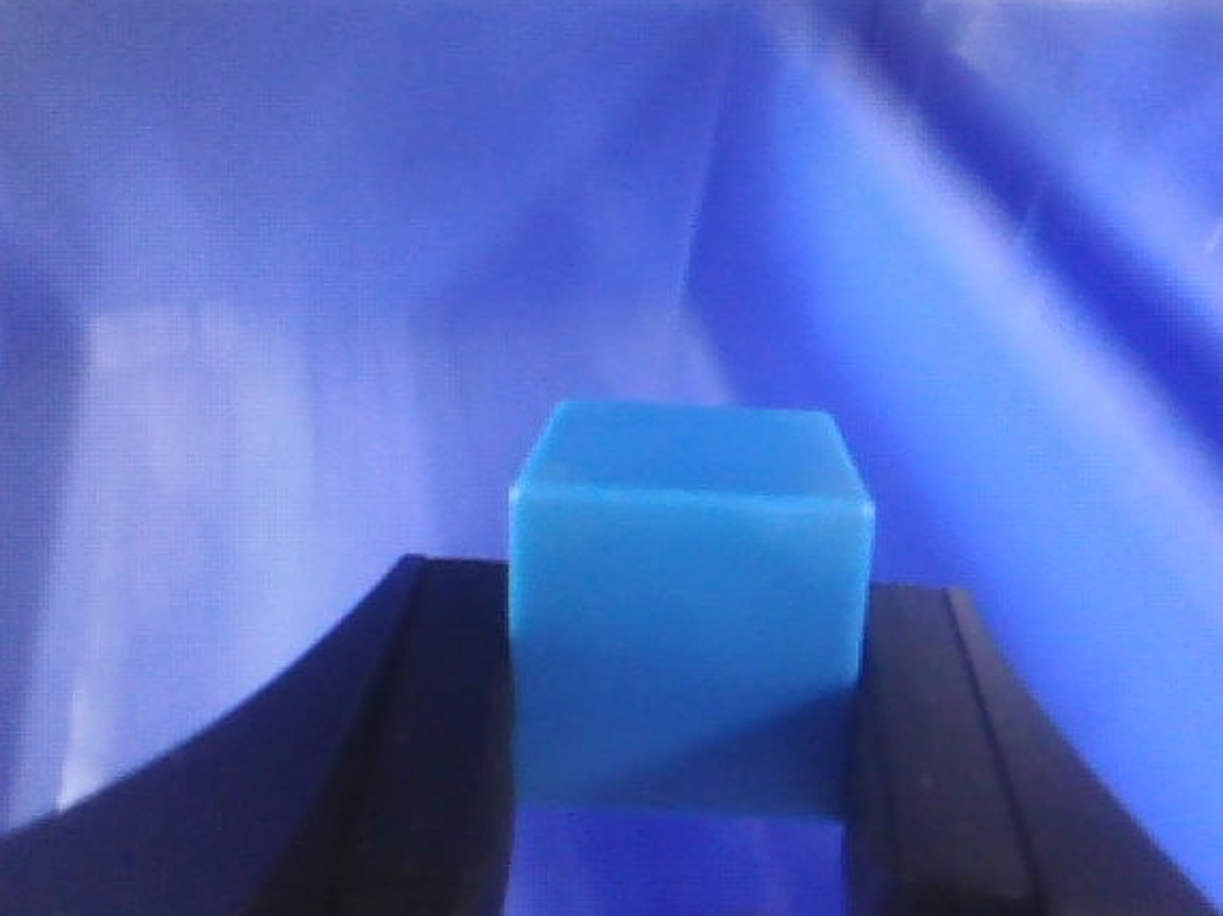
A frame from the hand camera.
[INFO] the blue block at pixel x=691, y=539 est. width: 1.3 inches
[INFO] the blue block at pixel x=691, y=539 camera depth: 3.8 inches
